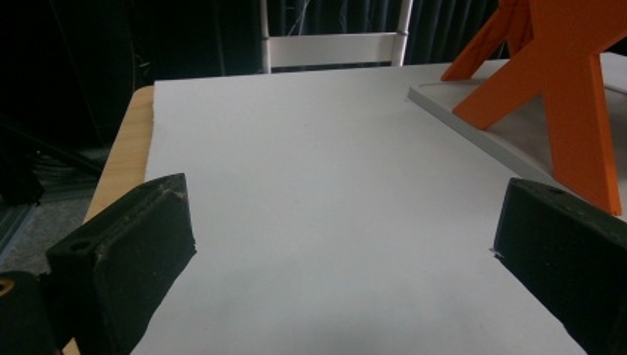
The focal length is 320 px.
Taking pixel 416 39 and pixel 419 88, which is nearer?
pixel 419 88

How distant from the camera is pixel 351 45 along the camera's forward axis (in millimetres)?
1737

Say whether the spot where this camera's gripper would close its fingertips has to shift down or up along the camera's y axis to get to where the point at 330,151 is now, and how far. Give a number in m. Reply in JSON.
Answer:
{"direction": "up", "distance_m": 0.028}

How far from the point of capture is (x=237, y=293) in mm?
150

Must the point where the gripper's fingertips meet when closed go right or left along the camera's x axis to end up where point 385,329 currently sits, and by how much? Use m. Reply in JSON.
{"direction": "right", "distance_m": 0.021}

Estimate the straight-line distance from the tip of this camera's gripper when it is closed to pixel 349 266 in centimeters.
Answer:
6.4

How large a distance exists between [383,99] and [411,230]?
0.640ft

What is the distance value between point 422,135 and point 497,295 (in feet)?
0.52

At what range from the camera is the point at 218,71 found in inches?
63.56

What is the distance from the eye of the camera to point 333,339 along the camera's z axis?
0.13m

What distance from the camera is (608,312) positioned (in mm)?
64

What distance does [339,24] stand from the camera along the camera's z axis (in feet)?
6.74

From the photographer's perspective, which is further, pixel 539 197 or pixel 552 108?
pixel 552 108

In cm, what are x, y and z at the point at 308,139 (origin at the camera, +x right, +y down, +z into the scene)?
(-0.5, -3.2, 27.0)

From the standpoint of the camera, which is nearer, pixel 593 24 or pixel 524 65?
pixel 593 24

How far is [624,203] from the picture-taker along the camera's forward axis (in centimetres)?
19.6

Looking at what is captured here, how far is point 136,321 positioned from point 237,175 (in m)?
0.17

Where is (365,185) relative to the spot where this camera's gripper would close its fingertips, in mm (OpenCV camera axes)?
(26, -2, 107)

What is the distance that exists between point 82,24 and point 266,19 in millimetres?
803

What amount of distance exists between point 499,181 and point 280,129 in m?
0.18

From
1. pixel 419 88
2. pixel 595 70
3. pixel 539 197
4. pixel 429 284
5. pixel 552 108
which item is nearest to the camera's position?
pixel 539 197

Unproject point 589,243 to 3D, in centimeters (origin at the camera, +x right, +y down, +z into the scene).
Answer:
(5.9, 1.4, 6.8)

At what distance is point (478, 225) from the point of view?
0.19 metres

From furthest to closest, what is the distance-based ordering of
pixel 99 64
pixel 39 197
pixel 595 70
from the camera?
pixel 99 64 > pixel 39 197 > pixel 595 70

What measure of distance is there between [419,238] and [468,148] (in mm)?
121

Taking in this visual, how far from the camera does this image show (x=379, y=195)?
0.21m

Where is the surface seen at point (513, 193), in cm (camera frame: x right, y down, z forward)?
(5.6, 0.4, 8.9)
